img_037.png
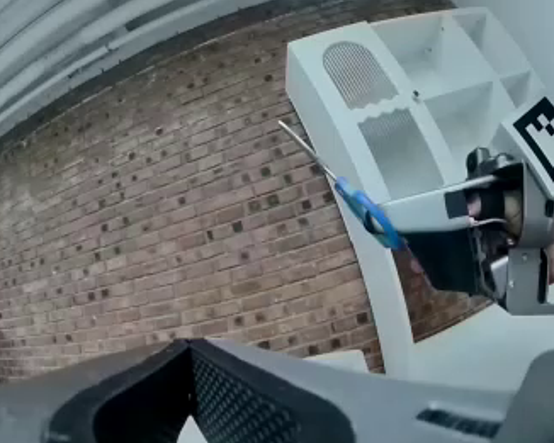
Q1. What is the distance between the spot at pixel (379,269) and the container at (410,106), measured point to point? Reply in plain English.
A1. Best guess: 49.4 cm.

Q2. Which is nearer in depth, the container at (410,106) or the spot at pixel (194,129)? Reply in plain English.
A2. The container at (410,106), I think.

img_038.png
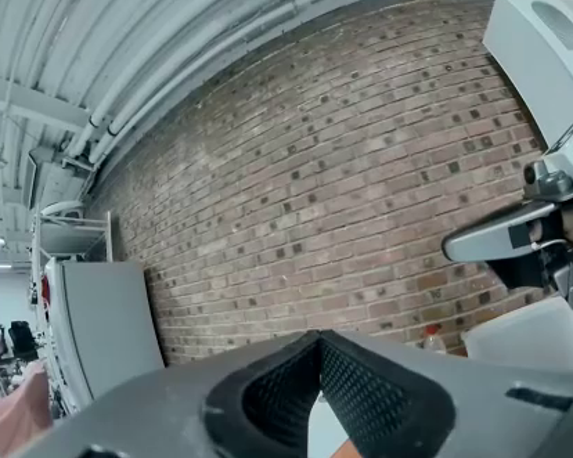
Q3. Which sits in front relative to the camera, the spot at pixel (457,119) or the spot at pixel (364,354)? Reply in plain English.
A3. The spot at pixel (364,354).

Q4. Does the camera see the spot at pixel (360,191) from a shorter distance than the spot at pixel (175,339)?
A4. yes

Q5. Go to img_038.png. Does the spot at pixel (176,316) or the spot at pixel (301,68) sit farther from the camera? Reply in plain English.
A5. It would be the spot at pixel (176,316).

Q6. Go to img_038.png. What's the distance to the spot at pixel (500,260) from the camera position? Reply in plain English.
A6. Maybe 14.7 cm.

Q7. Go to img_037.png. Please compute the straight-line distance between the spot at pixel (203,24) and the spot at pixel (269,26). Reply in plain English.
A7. Close to 36.2 cm.

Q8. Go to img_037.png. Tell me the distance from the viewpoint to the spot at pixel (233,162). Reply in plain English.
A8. It's roughly 104.9 cm from the lens.

